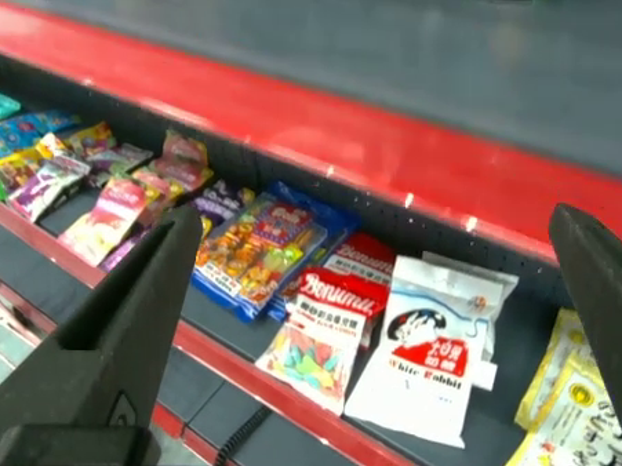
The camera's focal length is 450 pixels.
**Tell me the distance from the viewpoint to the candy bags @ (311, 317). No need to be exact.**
602 mm

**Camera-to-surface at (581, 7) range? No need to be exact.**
331 mm

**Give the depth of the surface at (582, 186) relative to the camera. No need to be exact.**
183 mm

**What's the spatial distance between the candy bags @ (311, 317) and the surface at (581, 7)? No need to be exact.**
443 mm

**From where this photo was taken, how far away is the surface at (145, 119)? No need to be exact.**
948 mm

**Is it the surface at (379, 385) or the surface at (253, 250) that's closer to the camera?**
The surface at (379, 385)

